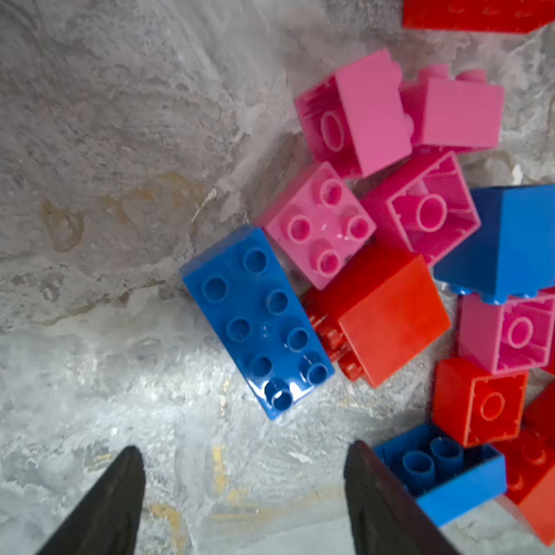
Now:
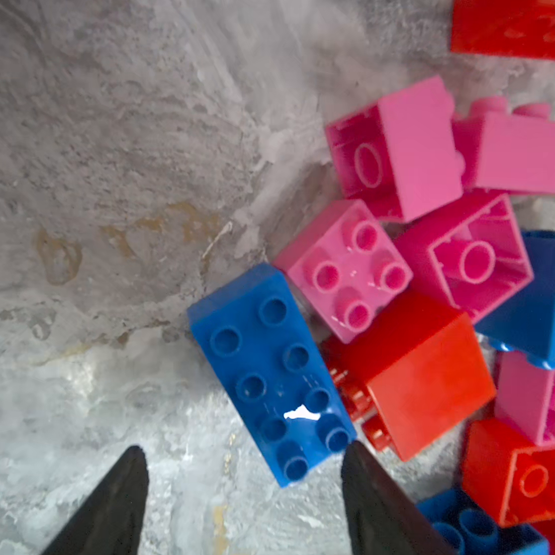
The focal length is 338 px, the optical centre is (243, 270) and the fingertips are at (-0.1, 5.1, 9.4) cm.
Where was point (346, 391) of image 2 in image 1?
[322, 332]
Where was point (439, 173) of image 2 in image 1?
[391, 133]
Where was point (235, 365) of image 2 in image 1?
[224, 310]
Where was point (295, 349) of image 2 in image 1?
[276, 294]
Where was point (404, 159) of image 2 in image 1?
[360, 122]
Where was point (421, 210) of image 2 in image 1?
[376, 166]
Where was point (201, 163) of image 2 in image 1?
[185, 136]
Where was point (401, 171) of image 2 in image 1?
[358, 133]
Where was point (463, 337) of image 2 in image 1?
[420, 276]
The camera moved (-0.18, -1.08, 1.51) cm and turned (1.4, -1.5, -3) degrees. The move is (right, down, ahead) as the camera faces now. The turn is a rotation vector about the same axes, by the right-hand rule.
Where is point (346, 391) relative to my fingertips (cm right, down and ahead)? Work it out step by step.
In image 1: (322, 332)
Lens distortion: small, but non-square pixels can throw off triangulation
Estimated depth ≈ 11.0 cm
Right of the camera ≈ 3.4 cm
Down from the camera ≈ 3.7 cm
Offset = (right, down, depth) - fingertips = (3.4, 3.7, 11.0) - (-0.1, 5.1, 9.4) = (3.5, -1.4, 1.6) cm
Between the fingers? no
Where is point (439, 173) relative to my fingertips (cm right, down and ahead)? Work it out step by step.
In image 1: (391, 133)
Lens distortion: small
With the camera's turn undone = (391, 133) rotated by (-1.4, 1.5, 3) degrees = (407, 149)
Shift in x = 407 - 439 = -32 px
Pixels from centre = 407 - 243 = 164 px
Depth = (focal length · move right - pixels from centre · move ahead) / shift = (338 · (-0.18) - 164 · 1.51) / (-32) = (-60.84 - 247.64) / (-32) = -308.48 / (-32) = 9.6 cm
Right of the camera ≈ 5.6 cm
Down from the camera ≈ -2.6 cm
Offset = (right, down, depth) - fingertips = (5.6, -2.6, 9.6) - (-0.1, 5.1, 9.4) = (5.7, -7.7, 0.2) cm
Between the fingers? no
